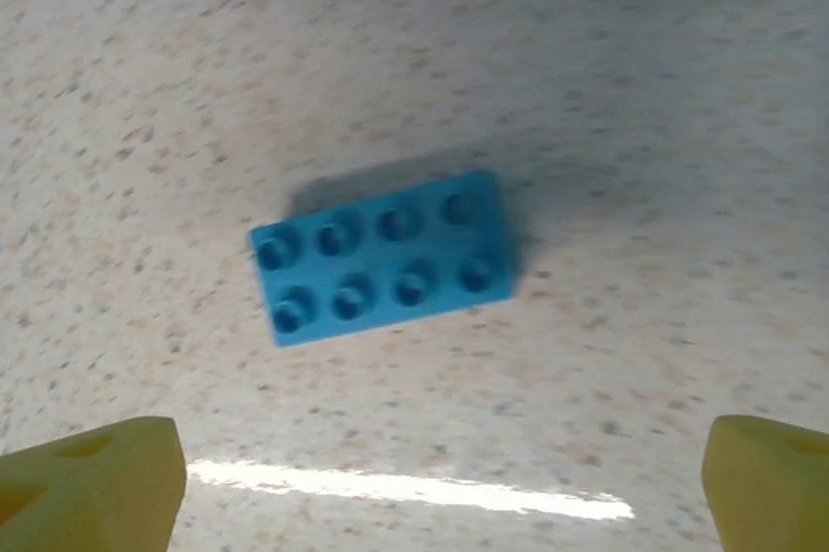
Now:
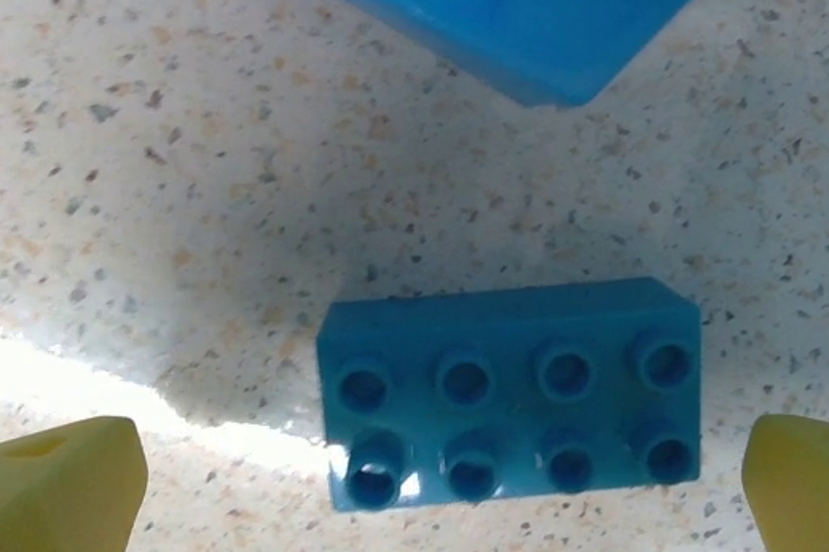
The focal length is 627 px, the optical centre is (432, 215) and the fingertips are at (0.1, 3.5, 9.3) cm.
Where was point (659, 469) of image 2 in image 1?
[473, 284]
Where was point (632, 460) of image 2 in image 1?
[454, 281]
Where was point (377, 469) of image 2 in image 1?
[291, 311]
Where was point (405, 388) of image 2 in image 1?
[297, 254]
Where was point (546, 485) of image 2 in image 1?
[399, 306]
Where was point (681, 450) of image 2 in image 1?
[487, 266]
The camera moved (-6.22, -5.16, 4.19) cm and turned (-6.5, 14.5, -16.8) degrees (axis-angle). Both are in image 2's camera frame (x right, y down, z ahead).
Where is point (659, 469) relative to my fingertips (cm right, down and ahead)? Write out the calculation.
Same point in image 1: (473, 284)
Lens distortion: small
Corrected for the turn = (473, 284) rotated by (6.5, -14.5, 16.8) degrees = (304, 199)
Shift in x = 304 - 659 = -355 px
Pixels from centre = 304 - 432 = -128 px
Depth = (focal length × move right - pixels from centre × move ahead) / shift = (627 × (-6.22) - (-128) × 4.19) / (-355) = (-3899.94 - (-536.32)) / (-355) = -3363.62 / (-355) = 9.5 cm
Right of the camera = (x - centre x) × depth / focal length = (659 - 432) × 9.5 / 627 = 3.4 cm
Down from the camera = (y - centre y) × depth / focal length = (469 - 215) × 9.5 / 627 = 3.8 cm
From the fingertips = (right, down, depth) - fingertips = (3.4, 3.8, 9.5) - (0.1, 3.5, 9.3) = (3.3, 0.3, 0.2) cm
Between the fingers? maybe
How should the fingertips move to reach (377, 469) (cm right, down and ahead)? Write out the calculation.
Same point in image 1: (291, 311)
Lens distortion: small
Corrected for the turn = (291, 311) rotated by (6.5, -14.5, 16.8) degrees = (100, 172)
Shift in y = 172 - 469 = -297 px
Pixels from centre = 172 - 215 = -43 px
Depth = (focal length × move down - pixels from centre × move ahead) / shift = (627 × (-5.16) - (-43) × 4.19) / (-297) = (-3235.32 - (-180.17)) / (-297) = -3055.15 / (-297) = 10.3 cm
Right of the camera = (x - centre x) × depth / focal length = (377 - 432) × 10.3 / 627 = -0.9 cm
Down from the camera = (y - centre y) × depth / focal length = (469 - 215) × 10.3 / 627 = 4.2 cm
From the fingertips = (right, down, depth) - fingertips = (-0.9, 4.2, 10.3) - (0.1, 3.5, 9.3) = (-1.0, 0.7, 1.0) cm
Between the fingers? maybe
